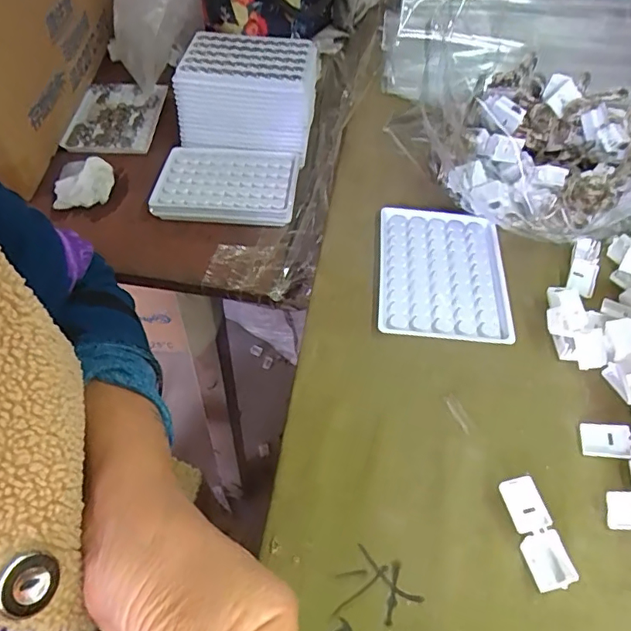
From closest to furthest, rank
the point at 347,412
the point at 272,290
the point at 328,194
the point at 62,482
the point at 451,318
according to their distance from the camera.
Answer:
the point at 62,482, the point at 347,412, the point at 451,318, the point at 272,290, the point at 328,194

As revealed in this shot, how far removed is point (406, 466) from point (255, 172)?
32.2 cm

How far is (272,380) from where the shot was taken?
1.21 m

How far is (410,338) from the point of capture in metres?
0.37

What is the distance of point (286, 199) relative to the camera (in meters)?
0.49

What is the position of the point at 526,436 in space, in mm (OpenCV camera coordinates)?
(130, 74, 326)

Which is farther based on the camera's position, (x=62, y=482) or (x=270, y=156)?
(x=270, y=156)

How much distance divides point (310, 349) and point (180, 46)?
48.5 centimetres

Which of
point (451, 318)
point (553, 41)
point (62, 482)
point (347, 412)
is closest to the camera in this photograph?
point (62, 482)

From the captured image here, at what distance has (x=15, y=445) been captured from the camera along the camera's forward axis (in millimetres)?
212

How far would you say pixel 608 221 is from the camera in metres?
0.40

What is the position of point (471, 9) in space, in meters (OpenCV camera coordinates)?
(0.182, -0.358, 0.622)

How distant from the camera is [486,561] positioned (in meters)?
0.28

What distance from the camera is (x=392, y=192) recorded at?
0.46m

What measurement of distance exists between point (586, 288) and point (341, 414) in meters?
0.22

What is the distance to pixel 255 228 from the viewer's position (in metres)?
0.48

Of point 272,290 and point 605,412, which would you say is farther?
point 272,290

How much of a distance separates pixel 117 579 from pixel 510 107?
1.383ft

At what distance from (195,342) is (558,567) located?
18.08 inches

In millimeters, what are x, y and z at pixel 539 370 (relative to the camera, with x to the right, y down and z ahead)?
(149, 36, 353)

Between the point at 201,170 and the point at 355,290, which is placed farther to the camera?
the point at 201,170

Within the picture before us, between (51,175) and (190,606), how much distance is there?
47.8 centimetres

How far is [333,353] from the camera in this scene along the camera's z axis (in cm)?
35.2
